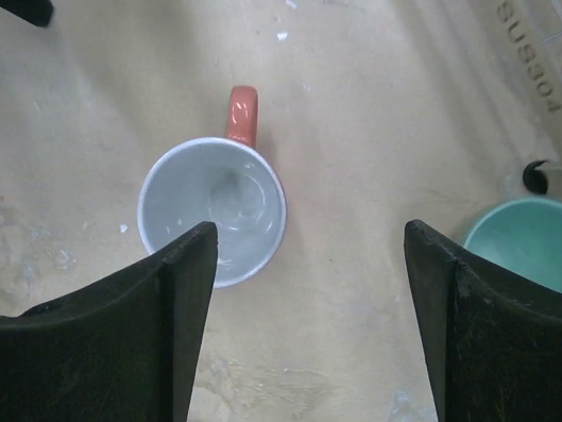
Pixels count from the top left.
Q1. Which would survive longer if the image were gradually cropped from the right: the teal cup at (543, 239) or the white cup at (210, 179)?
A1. the white cup

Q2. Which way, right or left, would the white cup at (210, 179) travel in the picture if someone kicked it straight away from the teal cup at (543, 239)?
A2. left

